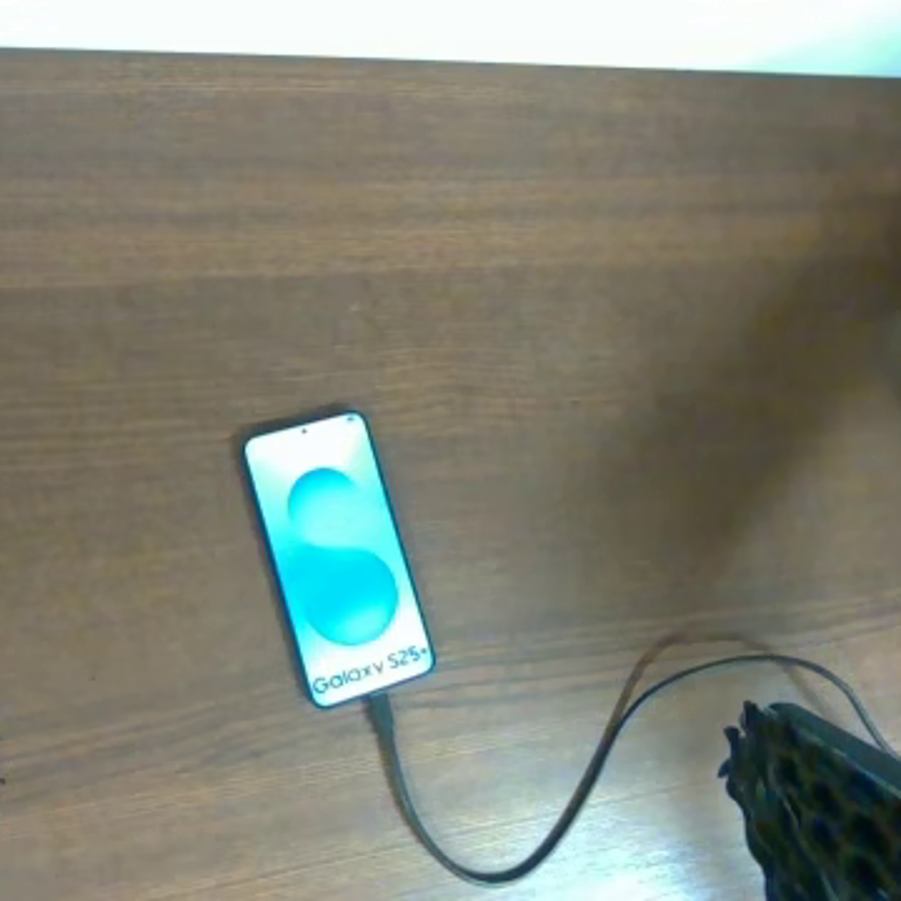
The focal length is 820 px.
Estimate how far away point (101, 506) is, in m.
0.448
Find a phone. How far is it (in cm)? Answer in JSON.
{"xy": [356, 624], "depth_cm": 46.1}
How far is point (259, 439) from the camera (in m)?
0.469
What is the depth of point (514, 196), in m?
0.550
